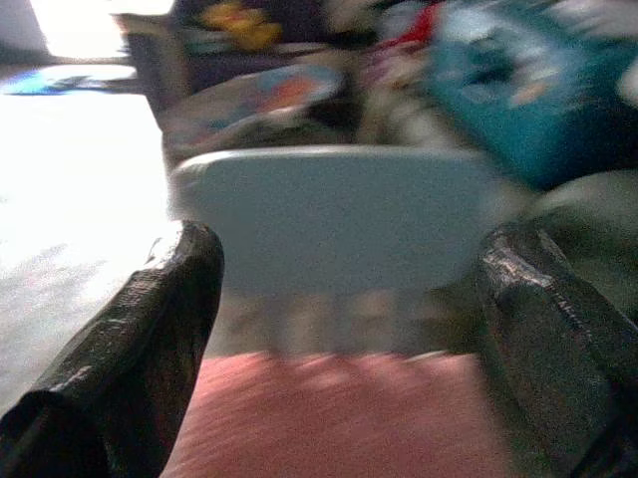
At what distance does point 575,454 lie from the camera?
0.219 feet

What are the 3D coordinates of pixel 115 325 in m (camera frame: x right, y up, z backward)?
(-0.033, -0.013, -0.063)

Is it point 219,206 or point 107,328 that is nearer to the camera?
point 107,328

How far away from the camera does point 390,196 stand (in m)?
0.50

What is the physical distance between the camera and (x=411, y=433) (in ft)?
1.63

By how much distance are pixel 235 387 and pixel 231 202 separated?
236 millimetres

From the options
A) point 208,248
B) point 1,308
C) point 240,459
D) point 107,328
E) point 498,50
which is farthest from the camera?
point 1,308

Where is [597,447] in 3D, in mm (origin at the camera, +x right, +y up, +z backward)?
(42, -32, -62)

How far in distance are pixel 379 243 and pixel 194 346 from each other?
45.8 cm

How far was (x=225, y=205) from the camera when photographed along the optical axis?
18.56 inches

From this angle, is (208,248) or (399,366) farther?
(399,366)

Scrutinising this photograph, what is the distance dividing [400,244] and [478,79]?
23.11 inches

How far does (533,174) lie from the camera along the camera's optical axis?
0.80 meters

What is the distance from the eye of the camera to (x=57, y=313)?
102.4 cm

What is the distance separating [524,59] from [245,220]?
26.15 inches

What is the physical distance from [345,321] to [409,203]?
0.641ft

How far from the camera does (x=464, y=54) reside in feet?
3.18

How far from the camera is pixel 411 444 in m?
0.49

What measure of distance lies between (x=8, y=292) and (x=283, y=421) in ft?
3.20

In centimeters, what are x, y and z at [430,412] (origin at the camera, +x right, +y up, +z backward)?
(13.5, -22.1, -52.0)

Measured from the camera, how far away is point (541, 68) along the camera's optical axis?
2.468ft

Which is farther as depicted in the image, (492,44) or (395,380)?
(492,44)

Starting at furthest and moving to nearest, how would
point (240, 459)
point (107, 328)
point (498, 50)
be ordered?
point (498, 50)
point (240, 459)
point (107, 328)
